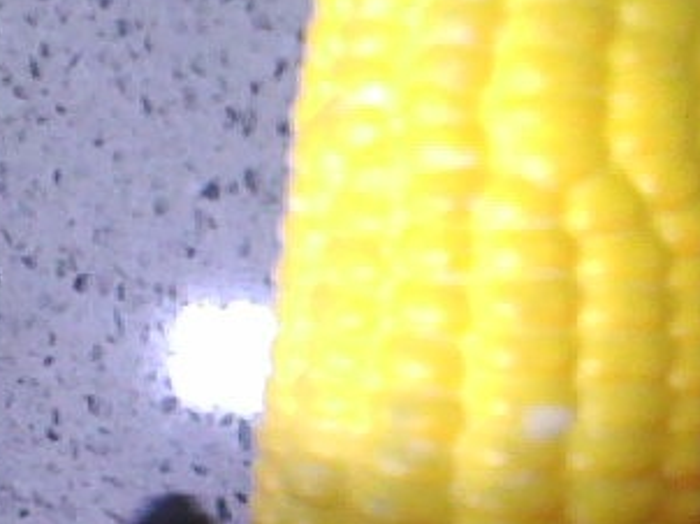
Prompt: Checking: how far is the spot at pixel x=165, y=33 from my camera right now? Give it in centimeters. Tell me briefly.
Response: Around 14.7 cm.

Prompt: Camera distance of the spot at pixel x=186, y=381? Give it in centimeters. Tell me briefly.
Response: Looks like 15.0 cm.

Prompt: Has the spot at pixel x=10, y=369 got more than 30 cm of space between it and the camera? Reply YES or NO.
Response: NO

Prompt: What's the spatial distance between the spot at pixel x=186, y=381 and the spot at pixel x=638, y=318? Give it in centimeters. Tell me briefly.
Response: Best guess: 7.6 cm.

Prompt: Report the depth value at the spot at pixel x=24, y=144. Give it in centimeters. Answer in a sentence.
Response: I'd estimate 15.5 cm.

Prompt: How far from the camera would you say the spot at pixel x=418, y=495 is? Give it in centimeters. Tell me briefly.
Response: 9.0 cm, roughly.

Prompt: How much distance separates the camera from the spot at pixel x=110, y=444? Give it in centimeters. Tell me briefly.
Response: 15.5 cm from the camera.

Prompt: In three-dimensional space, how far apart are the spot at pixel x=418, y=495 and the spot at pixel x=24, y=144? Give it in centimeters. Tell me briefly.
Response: Looks like 8.7 cm.

